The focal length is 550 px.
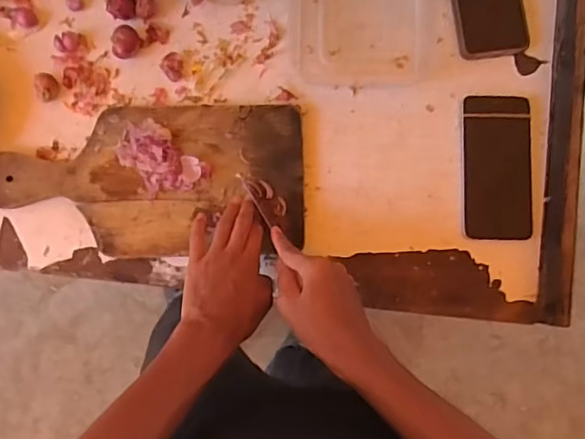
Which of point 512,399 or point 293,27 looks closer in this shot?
point 293,27

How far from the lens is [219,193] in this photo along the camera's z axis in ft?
1.982

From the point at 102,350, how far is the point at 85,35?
2.920 feet

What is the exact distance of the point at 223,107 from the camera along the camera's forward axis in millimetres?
615

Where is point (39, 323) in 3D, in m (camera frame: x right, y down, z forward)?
(-0.633, 0.259, 1.366)

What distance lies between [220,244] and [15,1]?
15.07 inches

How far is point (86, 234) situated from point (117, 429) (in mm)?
286

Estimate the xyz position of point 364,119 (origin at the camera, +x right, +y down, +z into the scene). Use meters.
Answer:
(0.083, -0.114, 0.628)

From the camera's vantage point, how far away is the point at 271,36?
0.638 meters

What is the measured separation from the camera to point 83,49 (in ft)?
2.075

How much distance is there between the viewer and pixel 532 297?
0.607m

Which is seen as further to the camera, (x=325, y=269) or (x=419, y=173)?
(x=419, y=173)

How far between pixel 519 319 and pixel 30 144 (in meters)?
0.580

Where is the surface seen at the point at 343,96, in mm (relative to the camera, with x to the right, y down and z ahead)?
(58, -141, 630)

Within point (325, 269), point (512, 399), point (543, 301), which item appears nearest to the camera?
point (325, 269)

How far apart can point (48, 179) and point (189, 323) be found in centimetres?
25.3

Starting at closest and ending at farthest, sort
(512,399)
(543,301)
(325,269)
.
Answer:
(325,269), (543,301), (512,399)

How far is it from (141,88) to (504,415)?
1206 millimetres

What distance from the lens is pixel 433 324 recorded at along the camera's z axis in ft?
4.697

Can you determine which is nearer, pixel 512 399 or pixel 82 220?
pixel 82 220

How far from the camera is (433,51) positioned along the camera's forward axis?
63.3cm

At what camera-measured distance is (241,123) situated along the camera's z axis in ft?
2.002

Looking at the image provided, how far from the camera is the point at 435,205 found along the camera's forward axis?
61.4 cm
